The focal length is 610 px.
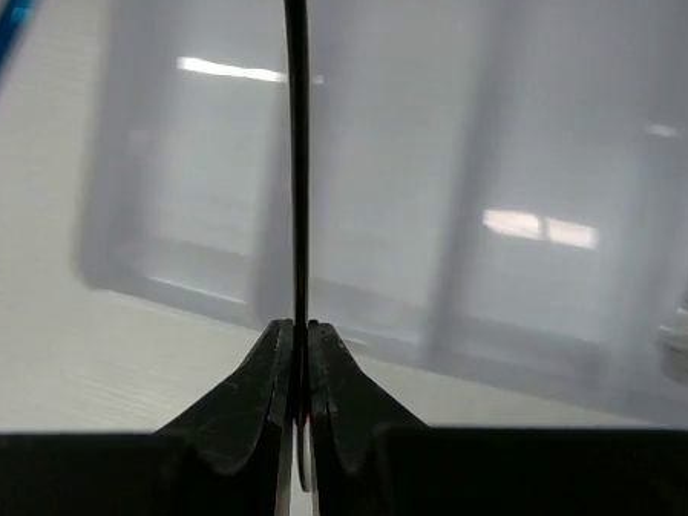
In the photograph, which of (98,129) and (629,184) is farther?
(98,129)

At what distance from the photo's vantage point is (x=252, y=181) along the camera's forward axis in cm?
30.5

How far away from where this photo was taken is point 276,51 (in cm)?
29.4

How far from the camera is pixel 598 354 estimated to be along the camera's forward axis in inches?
11.28

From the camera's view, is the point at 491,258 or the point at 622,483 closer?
the point at 622,483

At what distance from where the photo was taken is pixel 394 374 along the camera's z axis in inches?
12.07

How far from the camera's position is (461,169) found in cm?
28.6

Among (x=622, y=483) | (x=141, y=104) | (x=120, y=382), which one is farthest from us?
(x=120, y=382)

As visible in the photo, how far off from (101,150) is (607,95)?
252 millimetres

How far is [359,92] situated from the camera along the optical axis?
29.0 cm

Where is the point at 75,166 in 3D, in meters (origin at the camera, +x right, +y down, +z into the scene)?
(-0.148, -0.051, 0.323)

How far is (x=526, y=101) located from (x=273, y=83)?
0.393ft

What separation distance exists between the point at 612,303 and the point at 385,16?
16.9 cm

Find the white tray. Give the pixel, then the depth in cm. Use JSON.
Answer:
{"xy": [503, 115], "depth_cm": 28.0}

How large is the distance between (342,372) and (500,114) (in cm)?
20.6

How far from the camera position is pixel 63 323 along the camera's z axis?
337 millimetres

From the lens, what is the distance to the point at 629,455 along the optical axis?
0.035 m

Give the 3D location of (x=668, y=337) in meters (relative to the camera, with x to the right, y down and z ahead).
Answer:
(0.145, 0.036, 0.280)

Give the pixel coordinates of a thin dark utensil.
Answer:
(294, 115)
